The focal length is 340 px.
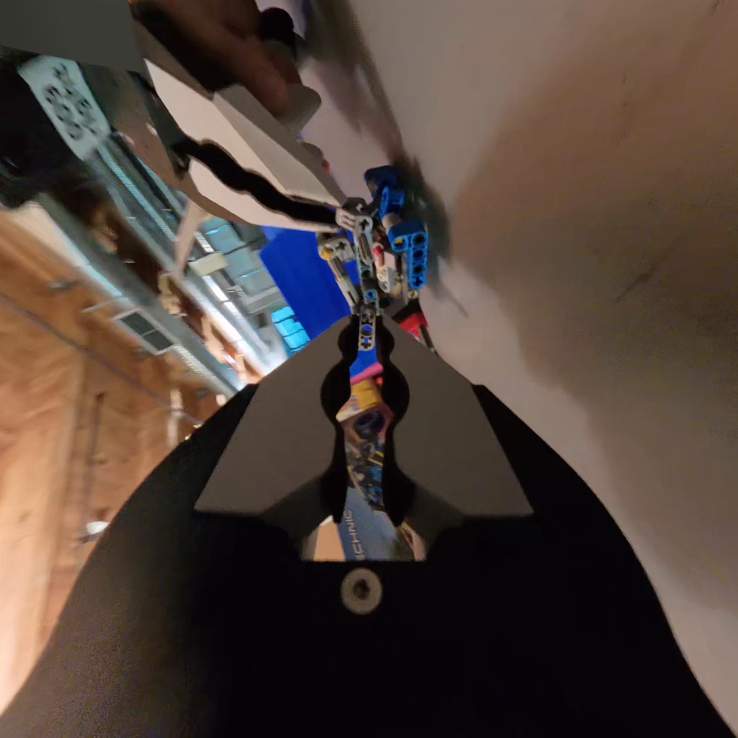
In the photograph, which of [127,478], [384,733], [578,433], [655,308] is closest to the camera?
[384,733]

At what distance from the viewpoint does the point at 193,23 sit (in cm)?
14.3

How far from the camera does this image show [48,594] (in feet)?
8.143

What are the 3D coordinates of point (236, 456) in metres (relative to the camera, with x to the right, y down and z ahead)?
(-0.029, 0.019, 0.076)

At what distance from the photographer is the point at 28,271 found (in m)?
3.440

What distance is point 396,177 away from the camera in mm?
156

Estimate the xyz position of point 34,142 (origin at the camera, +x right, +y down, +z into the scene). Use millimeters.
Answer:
(-164, -111, 161)

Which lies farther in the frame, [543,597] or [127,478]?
[127,478]

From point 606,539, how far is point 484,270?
3.70 inches

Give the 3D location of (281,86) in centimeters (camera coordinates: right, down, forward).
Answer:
(-4.1, -13.2, 15.3)

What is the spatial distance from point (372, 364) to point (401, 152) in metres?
0.329

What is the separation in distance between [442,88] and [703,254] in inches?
3.39

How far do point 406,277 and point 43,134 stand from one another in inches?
7.69

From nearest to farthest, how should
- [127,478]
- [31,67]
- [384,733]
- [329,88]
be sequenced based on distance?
[384,733]
[31,67]
[329,88]
[127,478]

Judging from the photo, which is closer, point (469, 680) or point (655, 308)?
point (469, 680)

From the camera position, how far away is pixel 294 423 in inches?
3.30

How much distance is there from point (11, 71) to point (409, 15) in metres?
0.180

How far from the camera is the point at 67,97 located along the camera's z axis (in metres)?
0.168

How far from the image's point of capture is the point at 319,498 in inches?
2.75

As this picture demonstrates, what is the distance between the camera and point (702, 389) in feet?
0.219

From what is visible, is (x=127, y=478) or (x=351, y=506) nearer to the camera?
(x=351, y=506)

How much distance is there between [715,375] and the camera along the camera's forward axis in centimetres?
6.3

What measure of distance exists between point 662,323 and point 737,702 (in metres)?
0.120
